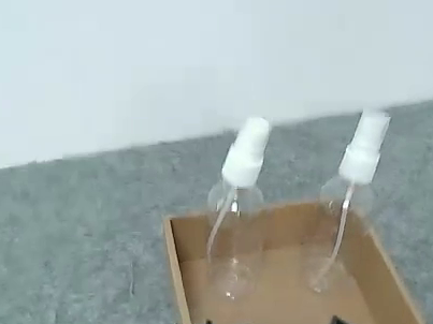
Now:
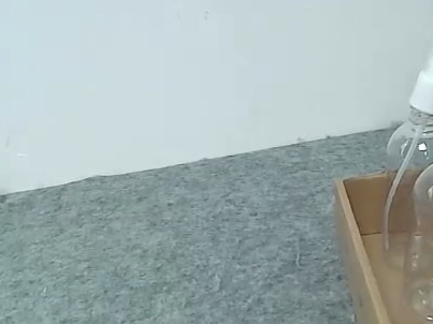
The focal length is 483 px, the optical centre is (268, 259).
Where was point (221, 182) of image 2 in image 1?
[53, 194]
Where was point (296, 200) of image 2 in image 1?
[130, 217]
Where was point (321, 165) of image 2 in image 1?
[155, 176]
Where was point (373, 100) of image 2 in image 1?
[205, 111]
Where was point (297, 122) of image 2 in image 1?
[130, 129]
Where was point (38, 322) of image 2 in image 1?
out of view
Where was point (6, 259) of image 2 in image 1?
out of view
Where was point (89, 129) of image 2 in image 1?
out of view
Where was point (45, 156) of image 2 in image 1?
out of view
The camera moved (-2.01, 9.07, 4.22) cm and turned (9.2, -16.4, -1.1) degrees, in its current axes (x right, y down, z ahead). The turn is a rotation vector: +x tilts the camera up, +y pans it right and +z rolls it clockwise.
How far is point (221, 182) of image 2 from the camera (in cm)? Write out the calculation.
Same point in image 1: (53, 194)
Lens distortion: small
With the camera's turn undone = (53, 194) rotated by (-9.2, 16.4, 1.1) degrees = (205, 272)
Parallax in y = 272 − 182 = 90 px
Pixels from centre = 272 − 259 = 13 px
Depth = (focal length × move down − pixels from centre × move ahead) / parallax = (483 × 9.07 − 13 × 4.22) / 90 = (4380.81 − 54.86) / 90 = 4325.95 / 90 = 48.1 cm
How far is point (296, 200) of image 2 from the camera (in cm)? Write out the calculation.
Same point in image 1: (130, 217)
Lens distortion: small
With the camera's turn undone = (130, 217) rotated by (-9.2, 16.4, 1.1) degrees = (272, 294)
Parallax in y = 294 − 200 = 94 px
Pixels from centre = 294 − 259 = 35 px
Depth = (focal length × move down − pixels from centre × move ahead) / parallax = (483 × 9.07 − 35 × 4.22) / 94 = (4380.81 − 147.7) / 94 = 4233.11 / 94 = 45.0 cm
